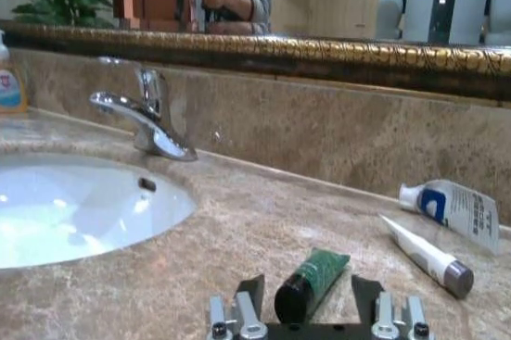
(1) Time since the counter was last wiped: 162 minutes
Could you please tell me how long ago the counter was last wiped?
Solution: 162 minutes ago
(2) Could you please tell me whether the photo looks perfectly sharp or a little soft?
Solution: The photo looks a little soft, with fine details such as small print blurred.
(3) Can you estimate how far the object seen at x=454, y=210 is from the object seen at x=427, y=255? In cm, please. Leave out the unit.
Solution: 12.5
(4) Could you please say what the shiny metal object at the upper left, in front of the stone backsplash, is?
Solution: It is a chrome faucet.
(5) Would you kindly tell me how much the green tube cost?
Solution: I can't tell from the photo.
